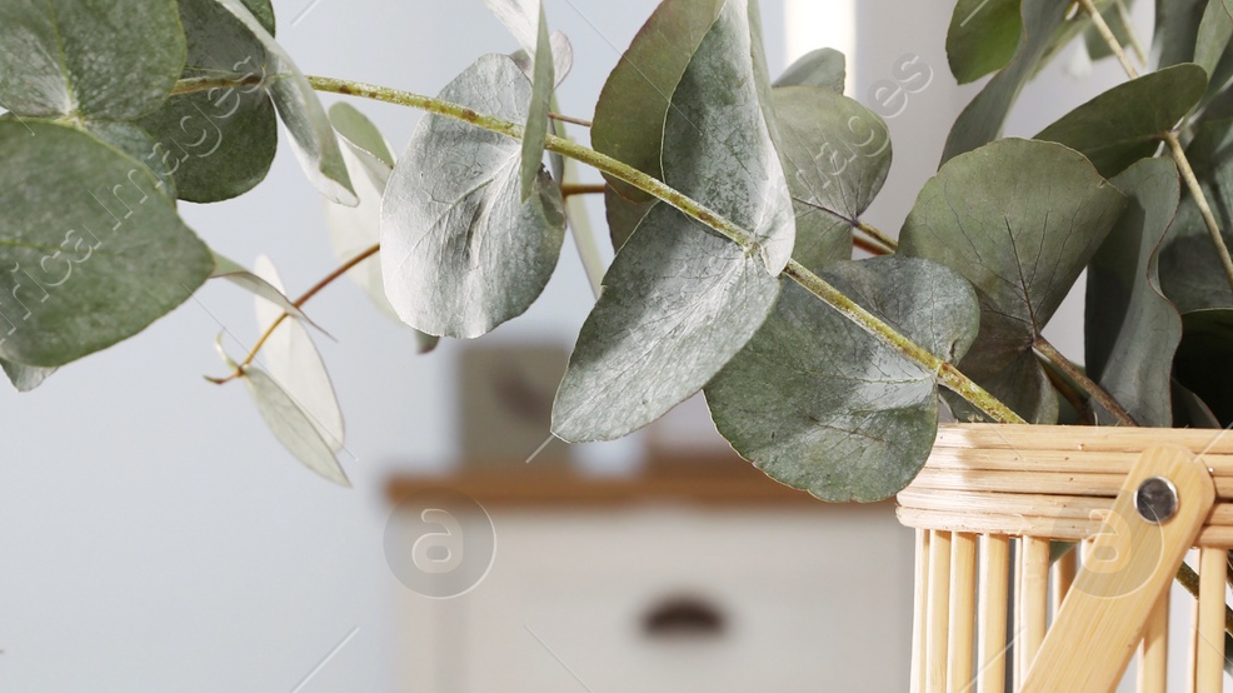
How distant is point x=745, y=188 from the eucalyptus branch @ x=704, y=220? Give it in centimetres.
1.1 cm
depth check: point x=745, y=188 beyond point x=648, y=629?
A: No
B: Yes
A
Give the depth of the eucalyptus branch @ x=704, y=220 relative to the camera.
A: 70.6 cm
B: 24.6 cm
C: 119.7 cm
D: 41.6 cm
A
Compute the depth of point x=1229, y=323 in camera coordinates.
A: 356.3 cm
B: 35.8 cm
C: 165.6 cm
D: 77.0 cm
D
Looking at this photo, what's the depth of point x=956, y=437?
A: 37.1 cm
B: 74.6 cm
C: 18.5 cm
B
